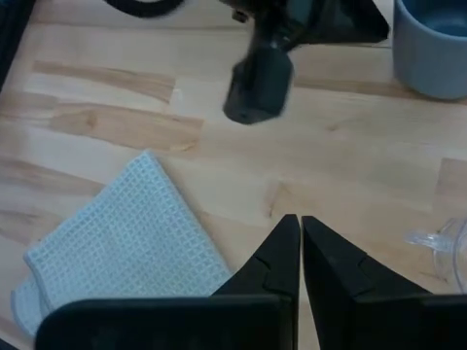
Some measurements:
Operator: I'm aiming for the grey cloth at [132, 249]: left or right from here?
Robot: Left
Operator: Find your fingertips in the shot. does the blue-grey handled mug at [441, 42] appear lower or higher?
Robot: Higher
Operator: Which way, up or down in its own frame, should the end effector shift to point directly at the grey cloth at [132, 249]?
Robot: Down
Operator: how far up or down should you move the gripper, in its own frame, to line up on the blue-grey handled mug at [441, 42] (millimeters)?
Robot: 62 mm up
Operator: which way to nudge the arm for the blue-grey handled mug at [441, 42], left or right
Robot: Right
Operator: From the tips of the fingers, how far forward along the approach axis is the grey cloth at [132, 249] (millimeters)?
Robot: 151 mm
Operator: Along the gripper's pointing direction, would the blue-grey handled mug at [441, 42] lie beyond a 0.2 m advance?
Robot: Nope
